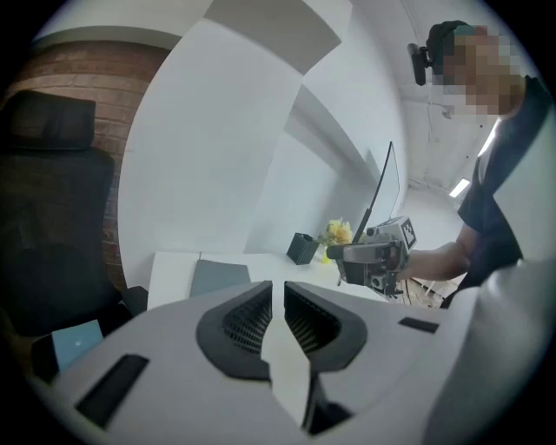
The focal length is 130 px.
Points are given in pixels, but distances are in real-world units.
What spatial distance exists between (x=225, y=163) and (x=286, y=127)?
16.52 inches

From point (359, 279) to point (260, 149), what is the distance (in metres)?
0.43

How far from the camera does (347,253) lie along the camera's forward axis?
0.19 m

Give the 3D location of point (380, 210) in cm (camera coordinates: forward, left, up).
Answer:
(105.3, -98.5, 8.0)

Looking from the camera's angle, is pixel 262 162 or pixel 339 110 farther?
pixel 339 110

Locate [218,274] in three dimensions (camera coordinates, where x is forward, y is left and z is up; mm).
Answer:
(333, 164, -154)

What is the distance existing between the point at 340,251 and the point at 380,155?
4.372ft

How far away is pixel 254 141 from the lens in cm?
36.2

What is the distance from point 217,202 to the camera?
371 mm

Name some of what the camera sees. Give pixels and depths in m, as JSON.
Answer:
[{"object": "pen holder", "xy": [301, 249], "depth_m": 0.552}, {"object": "notebook", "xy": [217, 276], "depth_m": 0.323}]

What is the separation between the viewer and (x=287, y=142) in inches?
23.93

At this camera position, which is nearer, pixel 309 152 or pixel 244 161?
pixel 244 161

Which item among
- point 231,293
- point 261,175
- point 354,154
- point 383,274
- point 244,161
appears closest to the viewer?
point 231,293

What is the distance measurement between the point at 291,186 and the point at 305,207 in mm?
198

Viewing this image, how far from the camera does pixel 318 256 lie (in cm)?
72.3

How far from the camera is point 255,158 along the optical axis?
15.18 inches

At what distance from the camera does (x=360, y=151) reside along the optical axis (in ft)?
2.44

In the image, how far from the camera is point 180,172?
284mm
